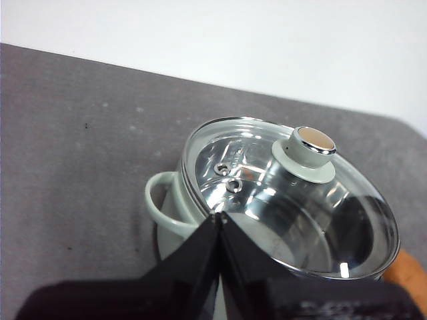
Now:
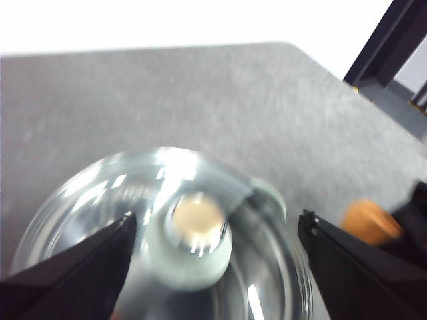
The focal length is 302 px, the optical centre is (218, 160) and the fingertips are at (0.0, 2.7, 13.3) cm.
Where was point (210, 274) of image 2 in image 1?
[318, 176]
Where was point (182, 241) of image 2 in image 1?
[304, 140]
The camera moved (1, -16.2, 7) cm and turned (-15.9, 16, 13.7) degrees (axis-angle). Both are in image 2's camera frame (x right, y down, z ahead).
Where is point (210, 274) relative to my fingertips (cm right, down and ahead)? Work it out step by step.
Same point in image 1: (318, 176)
Lens distortion: small
Without the rotation = (318, 176) rotated by (15.9, -16, -13.7) degrees = (223, 79)
Parallax in y = 79 - 274 = -195 px
Pixels from centre = 79 - 160 = -81 px
Depth = (focal length * move down - pixels from centre * move ahead) / parallax = (302 * (-16.2) - (-81) * 7) / (-195) = (-4892.4 - (-567)) / (-195) = -4325.4 / (-195) = 22.2 cm
Right of the camera = (x - centre x) * depth / focal length = (210 - 218) * 22.2 / 302 = -0.6 cm
Down from the camera = (y - centre y) * depth / focal length = (274 - 160) * 22.2 / 302 = 8.4 cm
From the fingertips = (right, down, depth) - fingertips = (-0.6, 8.4, 22.2) - (0.0, 2.7, 13.3) = (-0.6, 5.7, 8.9) cm
Between the fingers? no
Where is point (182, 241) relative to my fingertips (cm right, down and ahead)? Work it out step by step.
Same point in image 1: (304, 140)
Lens distortion: small
Without the rotation = (304, 140) rotated by (15.9, -16, -13.7) degrees = (203, 44)
Parallax in y = 44 - 241 = -197 px
Pixels from centre = 44 - 160 = -116 px
Depth = (focal length * move down - pixels from centre * move ahead) / parallax = (302 * (-16.2) - (-116) * 7) / (-197) = (-4892.4 - (-812)) / (-197) = -4080.4 / (-197) = 20.7 cm
Right of the camera = (x - centre x) * depth / focal length = (182 - 218) * 20.7 / 302 = -2.5 cm
Down from the camera = (y - centre y) * depth / focal length = (241 - 160) * 20.7 / 302 = 5.6 cm
From the fingertips = (right, down, depth) - fingertips = (-2.5, 5.6, 20.7) - (0.0, 2.7, 13.3) = (-2.5, 2.9, 7.4) cm
Between the fingers? no
